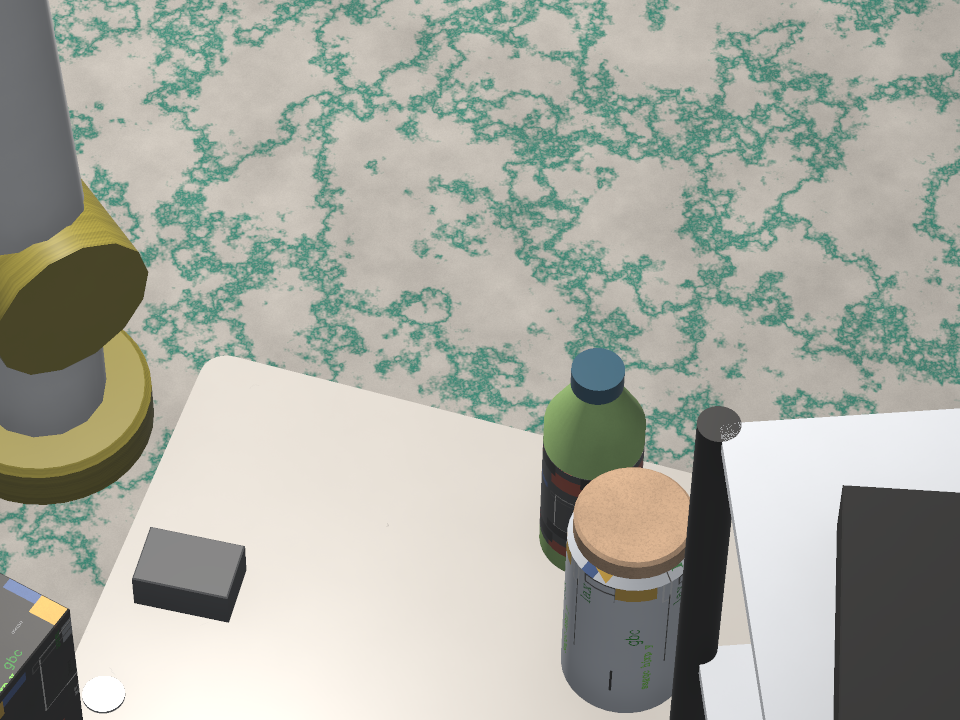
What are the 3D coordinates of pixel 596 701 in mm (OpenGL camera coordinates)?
(66, -193, -2295)

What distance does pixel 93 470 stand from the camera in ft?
7.789

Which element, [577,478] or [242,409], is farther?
[242,409]

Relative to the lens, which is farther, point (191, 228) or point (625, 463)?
point (191, 228)

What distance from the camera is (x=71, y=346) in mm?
2295

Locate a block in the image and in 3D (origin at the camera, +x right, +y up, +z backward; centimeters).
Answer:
(189,574), at (-16.7, -12.3, -232.7)

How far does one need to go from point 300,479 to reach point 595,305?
223 millimetres

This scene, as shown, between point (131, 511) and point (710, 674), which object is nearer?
point (710, 674)

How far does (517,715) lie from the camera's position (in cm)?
230.3

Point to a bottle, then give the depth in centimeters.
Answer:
[585,441], 226.7 centimeters

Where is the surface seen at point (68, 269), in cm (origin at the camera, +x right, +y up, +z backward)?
(-22.8, 5.0, -224.3)

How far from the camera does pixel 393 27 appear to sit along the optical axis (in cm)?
262.5

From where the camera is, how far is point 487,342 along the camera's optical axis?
2.469 m

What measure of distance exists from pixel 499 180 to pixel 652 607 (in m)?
0.422

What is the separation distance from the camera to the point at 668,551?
2.192 m

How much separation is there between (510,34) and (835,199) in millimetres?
245

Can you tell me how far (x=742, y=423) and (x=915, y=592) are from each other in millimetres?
144

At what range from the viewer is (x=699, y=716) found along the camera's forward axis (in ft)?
6.973

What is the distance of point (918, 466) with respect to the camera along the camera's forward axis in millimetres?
1925
